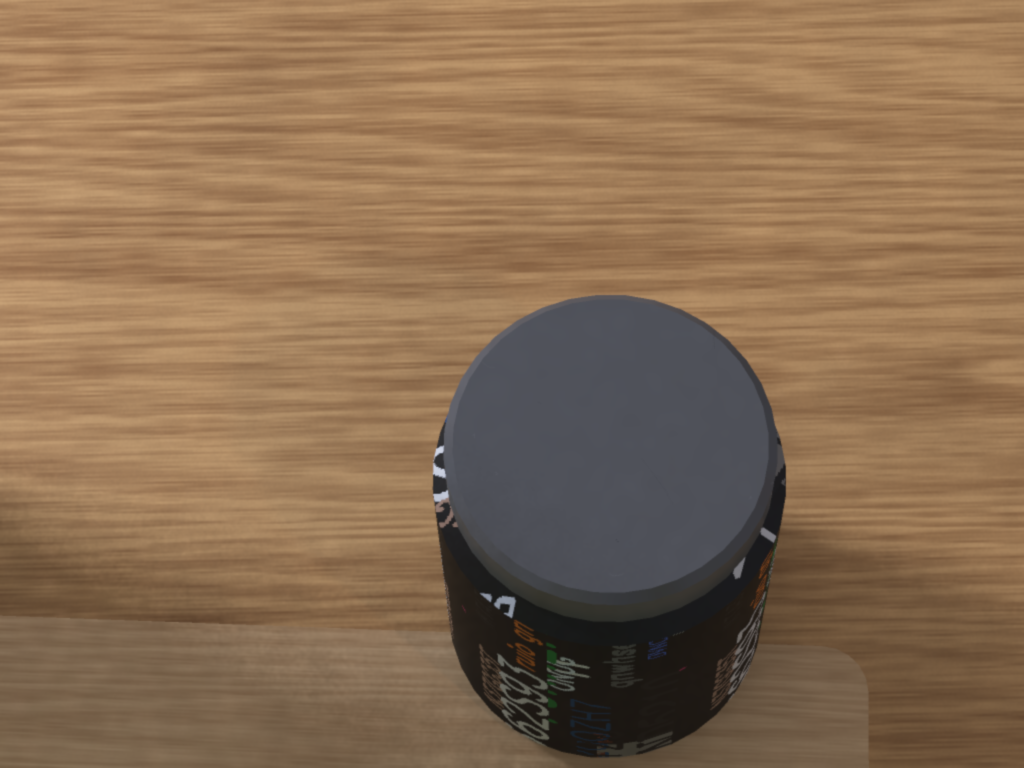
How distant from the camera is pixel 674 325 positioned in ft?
2.007

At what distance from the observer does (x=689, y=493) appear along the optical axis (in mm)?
597

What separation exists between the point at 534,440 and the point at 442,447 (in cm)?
2.8

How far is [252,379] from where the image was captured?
73.2 cm

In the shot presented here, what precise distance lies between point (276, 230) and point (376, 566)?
97mm

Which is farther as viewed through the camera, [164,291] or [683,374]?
[164,291]

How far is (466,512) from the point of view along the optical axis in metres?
0.597

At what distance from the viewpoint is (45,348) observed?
2.417 feet

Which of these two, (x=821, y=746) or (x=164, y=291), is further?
(x=164, y=291)

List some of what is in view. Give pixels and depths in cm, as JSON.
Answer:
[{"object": "jar", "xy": [608, 523], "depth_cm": 59.5}]

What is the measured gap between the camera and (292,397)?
2.395 ft

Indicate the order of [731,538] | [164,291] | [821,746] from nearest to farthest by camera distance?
[731,538] < [821,746] < [164,291]

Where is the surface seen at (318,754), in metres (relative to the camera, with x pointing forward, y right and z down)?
(0.693, -0.047, 0.090)

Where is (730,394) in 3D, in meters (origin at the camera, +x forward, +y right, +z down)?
(0.605, 0.046, 0.002)

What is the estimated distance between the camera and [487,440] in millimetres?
602

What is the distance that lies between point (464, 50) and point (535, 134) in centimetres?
3.2

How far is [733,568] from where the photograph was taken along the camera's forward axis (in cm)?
60.3

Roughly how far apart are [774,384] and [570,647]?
0.468 ft
